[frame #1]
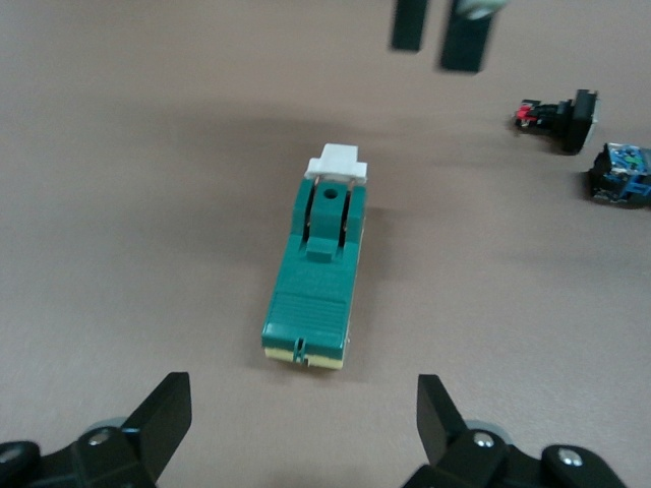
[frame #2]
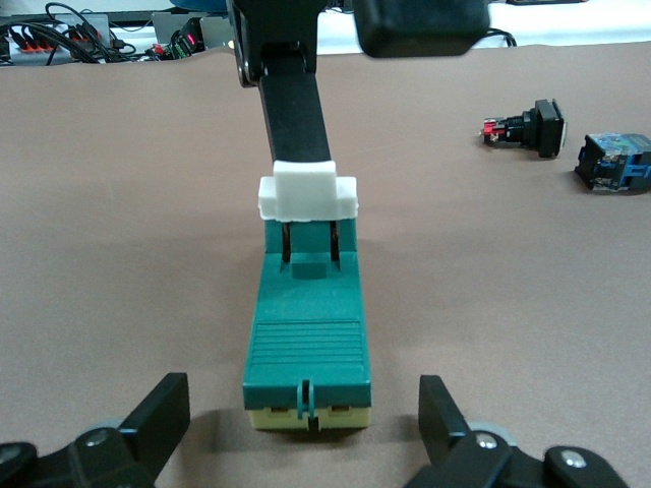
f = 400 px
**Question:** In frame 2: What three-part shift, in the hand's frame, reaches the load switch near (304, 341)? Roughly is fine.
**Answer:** 2 mm right; 31 mm up; 19 mm back.

